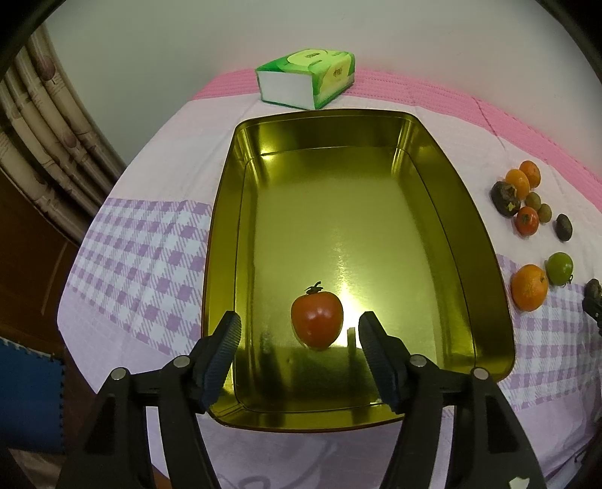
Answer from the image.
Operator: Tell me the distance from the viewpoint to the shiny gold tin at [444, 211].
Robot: Depth: 0.166 m.
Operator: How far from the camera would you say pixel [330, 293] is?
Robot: Close to 0.137 m.
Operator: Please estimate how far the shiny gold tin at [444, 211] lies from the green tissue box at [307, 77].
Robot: 0.223 m
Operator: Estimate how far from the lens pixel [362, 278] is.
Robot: Close to 0.161 m.
